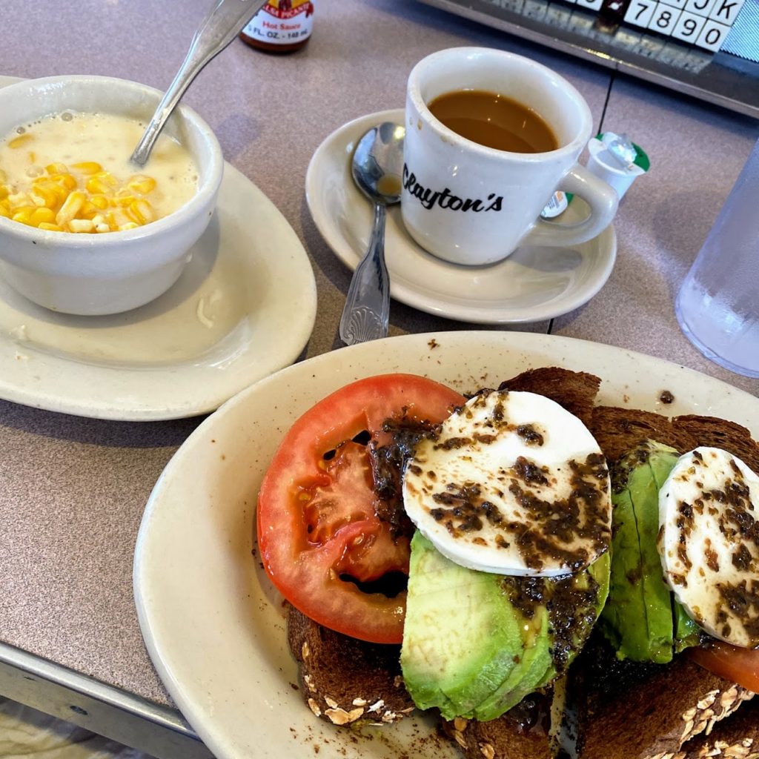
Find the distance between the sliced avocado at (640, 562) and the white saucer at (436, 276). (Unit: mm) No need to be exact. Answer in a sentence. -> Going straight from the sliced avocado at (640, 562) to the white saucer at (436, 276) covers 183 millimetres.
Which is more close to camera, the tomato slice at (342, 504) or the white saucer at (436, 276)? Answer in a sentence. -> For the tomato slice at (342, 504) versus the white saucer at (436, 276), closer to the camera is the tomato slice.
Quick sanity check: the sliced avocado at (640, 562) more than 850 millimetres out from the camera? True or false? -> false
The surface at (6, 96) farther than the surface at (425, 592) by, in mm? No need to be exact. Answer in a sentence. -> The range offset of the surface at (6, 96) beyond the surface at (425, 592) is 78 millimetres.
